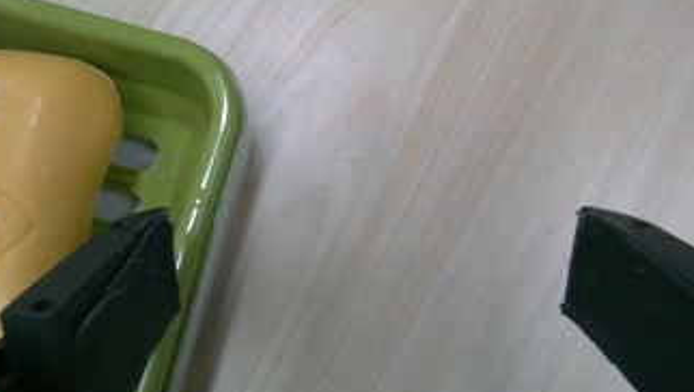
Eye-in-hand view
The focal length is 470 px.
How far is the surface at (x=363, y=212) from the surface at (x=18, y=197)? -> 10 centimetres.
Which of the two, the green soap dish at (x=203, y=82) or the surface at (x=654, y=369), is further from the camera? -> The green soap dish at (x=203, y=82).
What's the range from the camera to the surface at (x=18, y=197)? -> 10 centimetres.
Compared to the surface at (x=130, y=358), how much farther from the lens is the surface at (x=606, y=143)? -> 10 centimetres.
How much distance separates the camera from the surface at (x=363, y=212)? -> 16 centimetres.
Estimate the true distance between the green soap dish at (x=203, y=82) and the surface at (x=130, y=358). -> 7 centimetres.
how far is it the surface at (x=294, y=343) to the surface at (x=654, y=369) -> 10 centimetres.
